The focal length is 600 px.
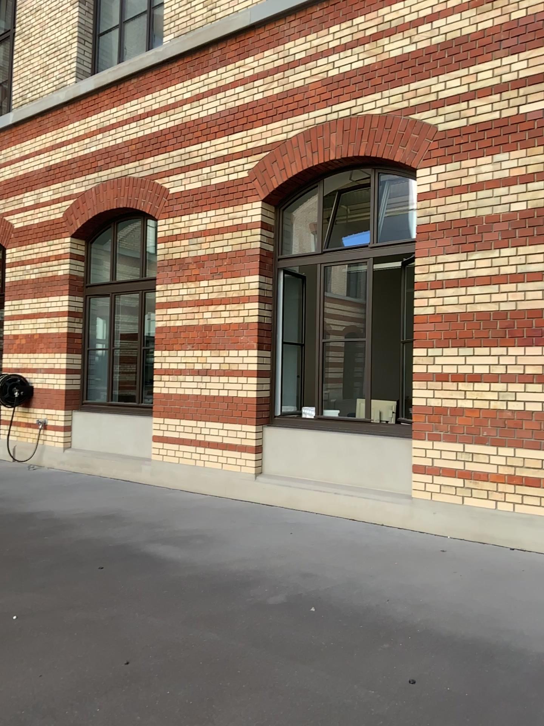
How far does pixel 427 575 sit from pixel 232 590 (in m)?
1.30

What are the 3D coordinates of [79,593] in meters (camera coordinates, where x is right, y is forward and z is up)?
(-1.18, 3.68, -1.41)

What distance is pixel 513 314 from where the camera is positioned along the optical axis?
4.68m

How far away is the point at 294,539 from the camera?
484cm

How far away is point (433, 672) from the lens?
9.12 feet

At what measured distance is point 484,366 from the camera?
4887 millimetres

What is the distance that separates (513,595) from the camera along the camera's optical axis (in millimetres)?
3654

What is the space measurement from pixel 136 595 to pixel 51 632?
593mm

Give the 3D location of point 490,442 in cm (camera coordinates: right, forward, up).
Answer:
(173, 482, -65)

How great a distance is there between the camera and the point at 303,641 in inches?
121

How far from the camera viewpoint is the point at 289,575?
402cm

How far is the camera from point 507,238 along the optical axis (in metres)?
4.76

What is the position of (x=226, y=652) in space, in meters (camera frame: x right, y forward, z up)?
(-0.23, 2.95, -1.42)

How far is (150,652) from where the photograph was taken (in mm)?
2947
